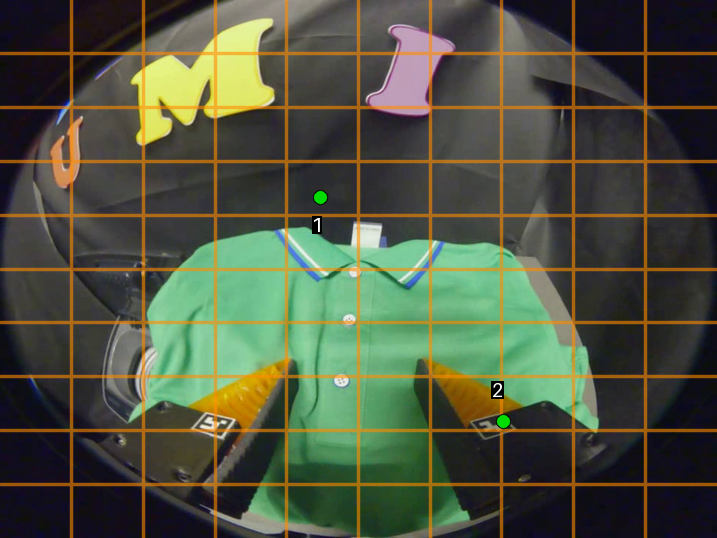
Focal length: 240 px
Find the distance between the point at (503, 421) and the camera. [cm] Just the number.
5.9
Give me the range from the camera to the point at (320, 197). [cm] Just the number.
55.2
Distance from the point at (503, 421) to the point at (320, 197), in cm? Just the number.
57.8
